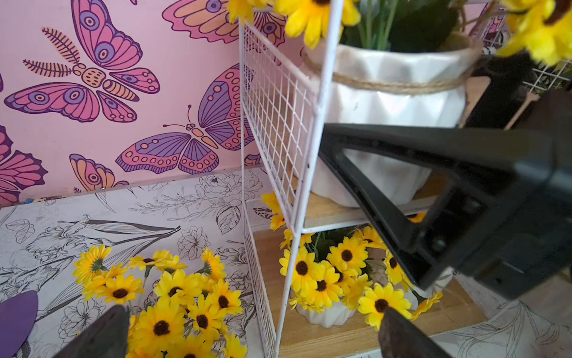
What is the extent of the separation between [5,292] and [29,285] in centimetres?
3.1

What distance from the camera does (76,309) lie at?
1.049 ft

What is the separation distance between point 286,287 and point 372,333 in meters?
0.22

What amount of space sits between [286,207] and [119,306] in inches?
4.04

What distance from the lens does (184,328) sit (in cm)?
19.9

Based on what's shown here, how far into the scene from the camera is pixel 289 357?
309 mm

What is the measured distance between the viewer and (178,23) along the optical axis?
41.3 centimetres

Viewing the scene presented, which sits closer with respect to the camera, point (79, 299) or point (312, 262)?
point (312, 262)

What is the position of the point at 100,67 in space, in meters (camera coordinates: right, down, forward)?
(-0.328, -0.184, 0.406)

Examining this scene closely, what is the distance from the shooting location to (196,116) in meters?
0.51

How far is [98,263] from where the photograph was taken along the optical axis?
230 millimetres

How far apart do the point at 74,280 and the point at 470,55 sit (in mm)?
507

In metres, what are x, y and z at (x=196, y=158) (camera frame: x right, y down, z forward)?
(-0.211, -0.044, 0.566)

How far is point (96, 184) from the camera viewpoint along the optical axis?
20.30 inches

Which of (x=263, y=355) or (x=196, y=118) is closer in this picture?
(x=263, y=355)

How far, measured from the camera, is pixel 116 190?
49.6cm

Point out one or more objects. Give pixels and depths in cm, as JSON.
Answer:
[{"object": "sunflower pot", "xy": [389, 105], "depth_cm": 12.6}]
